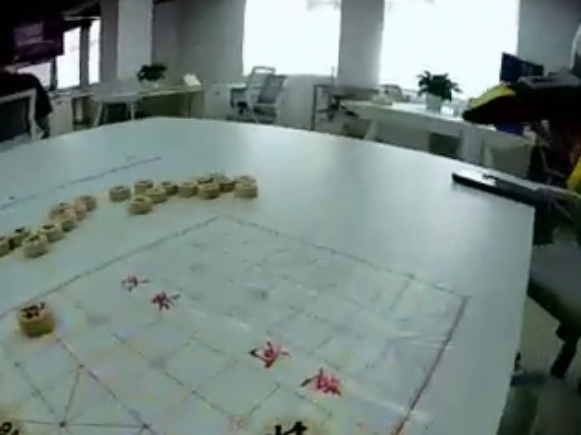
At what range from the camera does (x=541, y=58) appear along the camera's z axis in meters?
3.552

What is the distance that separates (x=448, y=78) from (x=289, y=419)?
10.795 ft

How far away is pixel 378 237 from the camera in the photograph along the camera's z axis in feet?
1.196

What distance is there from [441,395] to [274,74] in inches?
175.50

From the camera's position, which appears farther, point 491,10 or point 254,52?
point 254,52

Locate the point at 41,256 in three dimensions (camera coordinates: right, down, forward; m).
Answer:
(-0.224, 0.028, 0.299)

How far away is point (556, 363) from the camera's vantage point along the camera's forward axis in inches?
35.94

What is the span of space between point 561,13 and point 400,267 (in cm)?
489.2

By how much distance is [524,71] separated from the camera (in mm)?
3462

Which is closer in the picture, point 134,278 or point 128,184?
point 134,278

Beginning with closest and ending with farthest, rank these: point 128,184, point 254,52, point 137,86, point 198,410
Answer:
point 198,410 < point 128,184 < point 137,86 < point 254,52

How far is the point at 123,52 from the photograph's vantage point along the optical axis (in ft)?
18.846

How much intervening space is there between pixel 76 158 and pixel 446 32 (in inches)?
184.00

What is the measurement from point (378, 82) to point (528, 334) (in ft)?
13.758

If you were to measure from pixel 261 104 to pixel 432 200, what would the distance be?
4.063 meters

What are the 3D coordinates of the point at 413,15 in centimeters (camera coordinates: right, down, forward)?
(153.7, -257.8, 427.8)

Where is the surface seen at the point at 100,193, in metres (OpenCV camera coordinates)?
(-0.247, -0.037, 0.469)

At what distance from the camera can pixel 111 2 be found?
5.459 m

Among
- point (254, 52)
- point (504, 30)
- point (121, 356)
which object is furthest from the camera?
point (254, 52)

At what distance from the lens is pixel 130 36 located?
5.769 metres

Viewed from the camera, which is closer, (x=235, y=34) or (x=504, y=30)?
(x=504, y=30)

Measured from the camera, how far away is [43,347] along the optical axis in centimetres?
19.0

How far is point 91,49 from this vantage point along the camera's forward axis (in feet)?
19.276
